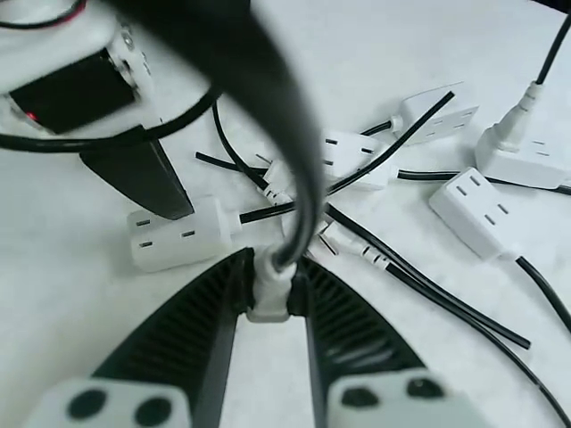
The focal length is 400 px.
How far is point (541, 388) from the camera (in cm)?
19.5
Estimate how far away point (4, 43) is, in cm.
10.5
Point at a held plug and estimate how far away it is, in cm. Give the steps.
Position in the image: (268, 301)
Edges: (253, 283), (290, 288)
Size in the image = √((290 − 253)² + (288 − 283)²) = 37 px
Actual size ≈ 1.2 cm
Depth = focal length × actual size / size in the image = 400 × 1.2 / 37 = 13.0 cm
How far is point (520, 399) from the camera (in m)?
0.194
